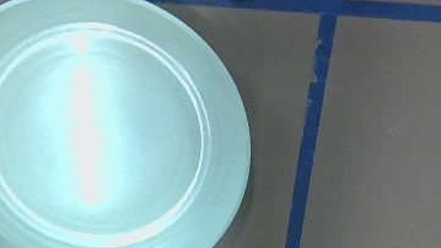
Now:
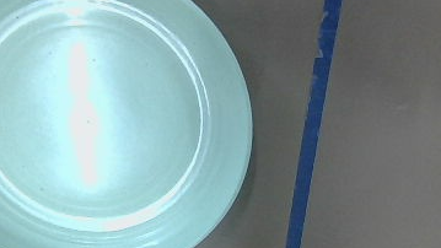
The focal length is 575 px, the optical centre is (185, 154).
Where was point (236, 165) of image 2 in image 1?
[235, 184]
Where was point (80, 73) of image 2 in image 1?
[87, 96]
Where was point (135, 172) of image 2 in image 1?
[139, 191]
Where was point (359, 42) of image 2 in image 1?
[352, 68]
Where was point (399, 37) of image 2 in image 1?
[390, 64]
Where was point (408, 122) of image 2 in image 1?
[399, 143]
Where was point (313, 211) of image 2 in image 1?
[310, 229]
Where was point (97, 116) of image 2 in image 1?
[103, 137]
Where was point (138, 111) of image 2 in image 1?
[141, 132]
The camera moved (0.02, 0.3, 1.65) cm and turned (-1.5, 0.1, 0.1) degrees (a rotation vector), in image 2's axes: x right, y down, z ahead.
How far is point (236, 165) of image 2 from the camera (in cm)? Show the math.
Match in image 1: (235, 184)
Lens distortion: small
Corrected for the turn = (235, 184) rotated by (1.5, -0.1, -0.1) degrees = (234, 169)
Disparity in y = 169 − 165 = 4 px, too small to triangulate
Depth ≈ 33.8 cm
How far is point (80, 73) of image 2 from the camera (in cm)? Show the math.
Match in image 1: (87, 96)
Lens distortion: small
Corrected for the turn = (87, 96) rotated by (1.5, -0.1, -0.1) degrees = (86, 81)
Disparity in y = 81 − 73 = 8 px, too small to triangulate
Depth ≈ 33.7 cm
